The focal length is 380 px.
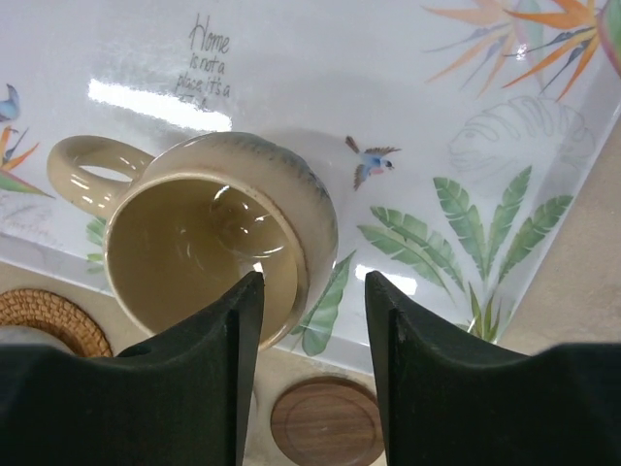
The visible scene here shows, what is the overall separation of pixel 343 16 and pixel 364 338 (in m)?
0.20

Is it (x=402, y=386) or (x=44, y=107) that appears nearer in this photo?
(x=402, y=386)

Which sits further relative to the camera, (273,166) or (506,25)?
(506,25)

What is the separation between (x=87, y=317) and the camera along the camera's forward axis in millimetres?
280

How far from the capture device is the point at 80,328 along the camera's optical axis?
28.1 centimetres

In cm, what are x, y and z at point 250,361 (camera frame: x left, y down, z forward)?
(2.1, 4.0, 12.3)

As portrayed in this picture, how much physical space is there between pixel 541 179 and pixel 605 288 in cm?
8.7

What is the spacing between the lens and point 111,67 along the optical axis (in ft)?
0.71

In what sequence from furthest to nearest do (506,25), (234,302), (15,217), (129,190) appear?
(15,217) → (506,25) → (129,190) → (234,302)

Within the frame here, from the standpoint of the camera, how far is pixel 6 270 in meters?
0.28

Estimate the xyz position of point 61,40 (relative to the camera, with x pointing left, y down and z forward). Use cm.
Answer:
(14.6, -11.3, 21.6)

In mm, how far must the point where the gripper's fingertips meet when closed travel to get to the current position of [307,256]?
10

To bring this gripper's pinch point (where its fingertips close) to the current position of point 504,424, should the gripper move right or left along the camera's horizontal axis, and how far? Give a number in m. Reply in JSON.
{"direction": "right", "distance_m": 0.024}

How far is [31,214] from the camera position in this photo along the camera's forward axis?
0.26 meters

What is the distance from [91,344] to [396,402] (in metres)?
0.27

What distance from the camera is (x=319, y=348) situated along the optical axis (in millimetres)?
256

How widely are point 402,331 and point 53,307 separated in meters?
0.29

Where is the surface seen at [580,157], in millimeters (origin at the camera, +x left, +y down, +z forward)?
(-140, -42, 199)

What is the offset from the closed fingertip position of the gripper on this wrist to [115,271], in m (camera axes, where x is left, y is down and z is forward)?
(0.083, -0.002, 0.009)

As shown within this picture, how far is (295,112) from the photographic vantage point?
215 mm

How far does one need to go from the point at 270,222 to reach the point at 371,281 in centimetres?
10.8

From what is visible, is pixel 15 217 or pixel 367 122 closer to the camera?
pixel 367 122

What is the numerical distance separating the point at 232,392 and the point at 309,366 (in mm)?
190

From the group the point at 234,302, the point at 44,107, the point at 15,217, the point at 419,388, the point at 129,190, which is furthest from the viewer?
the point at 15,217

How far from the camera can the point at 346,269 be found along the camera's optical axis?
243 mm

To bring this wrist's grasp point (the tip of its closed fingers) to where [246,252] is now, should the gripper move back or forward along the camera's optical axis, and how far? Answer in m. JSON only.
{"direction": "forward", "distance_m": 0.085}

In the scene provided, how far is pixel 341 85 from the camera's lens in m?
0.21
